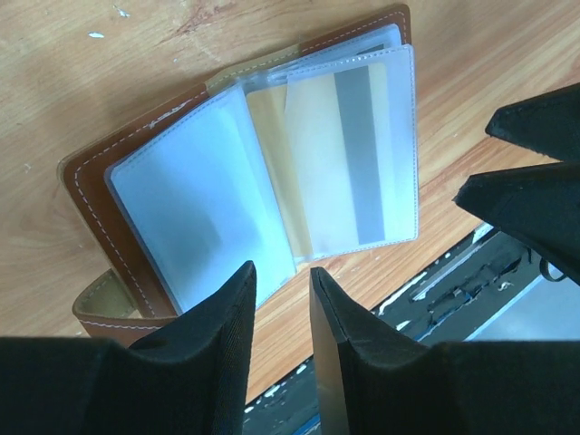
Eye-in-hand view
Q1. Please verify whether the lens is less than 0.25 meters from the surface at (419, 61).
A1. Yep.

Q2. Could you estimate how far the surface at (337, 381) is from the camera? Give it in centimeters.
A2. About 6.7 centimeters.

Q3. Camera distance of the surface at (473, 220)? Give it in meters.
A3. About 0.274 meters.

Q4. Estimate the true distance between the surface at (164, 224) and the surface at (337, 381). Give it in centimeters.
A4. About 8.5 centimeters.

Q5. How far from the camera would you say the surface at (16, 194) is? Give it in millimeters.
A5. About 130 millimeters.

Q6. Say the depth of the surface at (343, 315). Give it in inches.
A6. About 3.7 inches.

